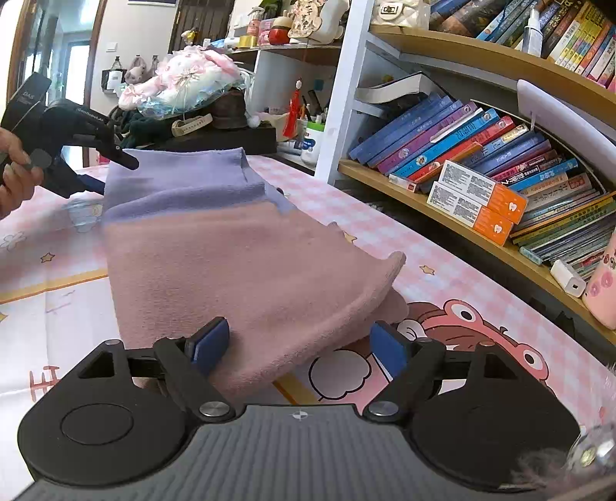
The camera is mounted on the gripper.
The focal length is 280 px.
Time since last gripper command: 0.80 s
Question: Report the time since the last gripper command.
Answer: 0.80 s

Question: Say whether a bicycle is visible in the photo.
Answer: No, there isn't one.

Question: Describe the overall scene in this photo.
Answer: A piece of cloth, mostly dusty pink with a bluish-grey section, lies partly folded on a table with a cartoon-patterned cover. Black gripper fingers are in the foreground, and a hand holds another black gripper-like device at the left. Behind the table are shelves filled with books and a cluttered area with bags and other items.

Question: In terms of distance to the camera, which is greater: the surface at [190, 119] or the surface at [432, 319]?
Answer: The surface at [190, 119]

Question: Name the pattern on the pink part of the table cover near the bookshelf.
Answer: Pink and white checks

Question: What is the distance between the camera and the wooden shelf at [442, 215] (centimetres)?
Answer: 40.1 centimetres

